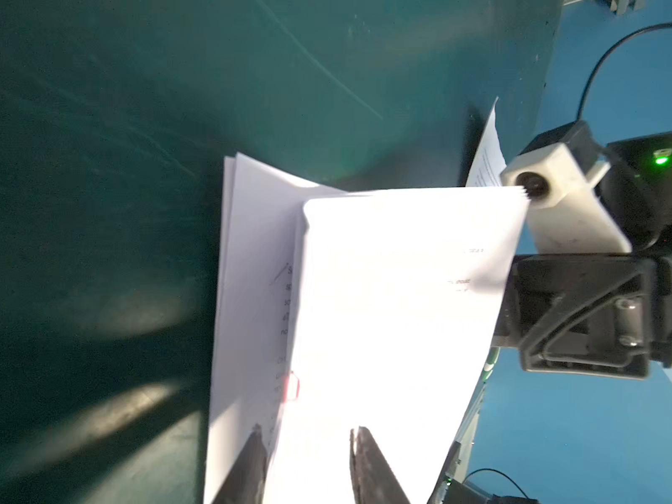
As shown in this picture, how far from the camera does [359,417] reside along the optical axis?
0.137 metres

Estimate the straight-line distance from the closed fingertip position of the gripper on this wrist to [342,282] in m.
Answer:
0.053

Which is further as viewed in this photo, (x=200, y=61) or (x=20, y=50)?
(x=200, y=61)

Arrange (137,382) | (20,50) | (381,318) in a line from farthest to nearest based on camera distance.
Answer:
(381,318)
(137,382)
(20,50)

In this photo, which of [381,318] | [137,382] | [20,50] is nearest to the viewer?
[20,50]

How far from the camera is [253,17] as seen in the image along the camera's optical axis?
0.087 m

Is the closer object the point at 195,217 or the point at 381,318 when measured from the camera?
the point at 195,217

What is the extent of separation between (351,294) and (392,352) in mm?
48

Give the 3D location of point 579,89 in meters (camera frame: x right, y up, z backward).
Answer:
(0.403, 0.253, -0.537)

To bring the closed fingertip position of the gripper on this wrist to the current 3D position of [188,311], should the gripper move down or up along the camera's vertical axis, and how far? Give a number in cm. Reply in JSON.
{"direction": "up", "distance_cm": 4.0}

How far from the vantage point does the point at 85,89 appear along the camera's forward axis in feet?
0.192

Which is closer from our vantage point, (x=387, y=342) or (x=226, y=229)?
(x=226, y=229)

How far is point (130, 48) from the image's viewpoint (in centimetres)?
6.4

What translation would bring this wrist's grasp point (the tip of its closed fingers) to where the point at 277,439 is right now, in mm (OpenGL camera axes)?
(-15, -15, -19)

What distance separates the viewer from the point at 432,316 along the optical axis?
161 millimetres

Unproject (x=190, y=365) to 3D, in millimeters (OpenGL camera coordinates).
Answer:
(-48, -35, -86)

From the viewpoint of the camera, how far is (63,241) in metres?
0.058

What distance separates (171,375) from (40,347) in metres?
0.034

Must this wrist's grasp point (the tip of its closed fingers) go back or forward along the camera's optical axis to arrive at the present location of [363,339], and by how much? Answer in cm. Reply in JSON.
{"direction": "forward", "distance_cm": 3.9}

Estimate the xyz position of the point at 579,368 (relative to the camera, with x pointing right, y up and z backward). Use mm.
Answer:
(151, -69, -187)

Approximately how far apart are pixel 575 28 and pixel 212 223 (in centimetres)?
70.2

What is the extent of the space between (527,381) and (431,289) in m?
0.645

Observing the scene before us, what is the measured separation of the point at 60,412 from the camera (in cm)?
6.0

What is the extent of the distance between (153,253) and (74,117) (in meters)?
0.032

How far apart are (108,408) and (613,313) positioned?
0.249m

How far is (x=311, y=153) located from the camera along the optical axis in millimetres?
114

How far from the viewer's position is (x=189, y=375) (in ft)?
0.282
